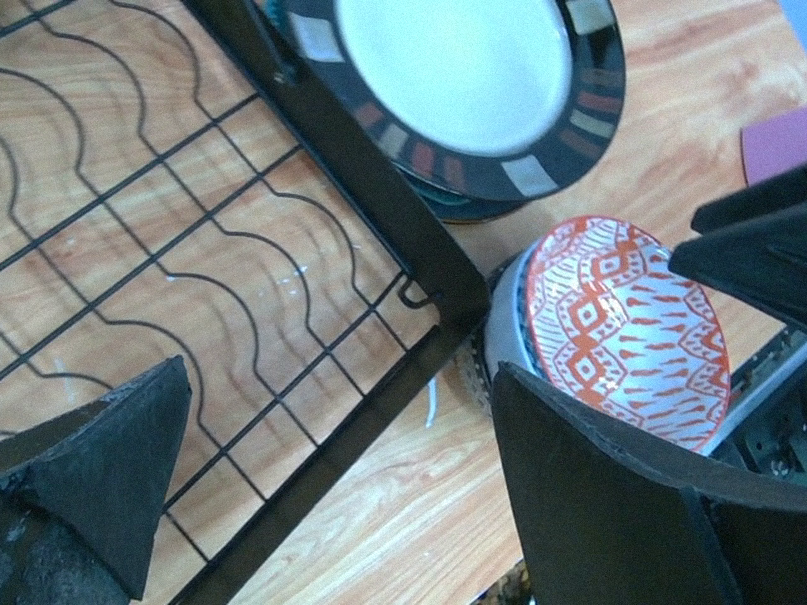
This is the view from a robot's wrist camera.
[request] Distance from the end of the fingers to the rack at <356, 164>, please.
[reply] about 15.9 cm
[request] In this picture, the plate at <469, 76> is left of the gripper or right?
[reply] right
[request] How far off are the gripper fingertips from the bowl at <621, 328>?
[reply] about 17.8 cm
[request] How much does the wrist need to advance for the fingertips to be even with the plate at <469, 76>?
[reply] about 23.0 cm
